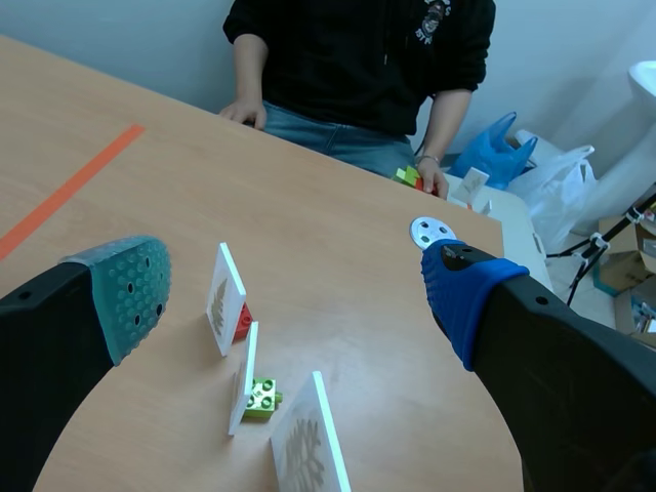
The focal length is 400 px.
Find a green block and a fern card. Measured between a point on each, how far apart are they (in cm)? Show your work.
Green block: at (262, 402), depth ≈ 37.6 cm
Fern card: at (227, 297), depth ≈ 36.6 cm
Offset across the image ≈ 10.5 cm
Depth offset = 37.6 − 36.6 = 1.0 cm
Straight-line distance = √(offset across the image² + depth offset²) = √(10.5² + 1.0²) = 10.5 cm
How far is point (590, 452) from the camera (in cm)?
6.9
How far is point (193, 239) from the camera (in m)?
0.498
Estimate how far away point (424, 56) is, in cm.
93.0
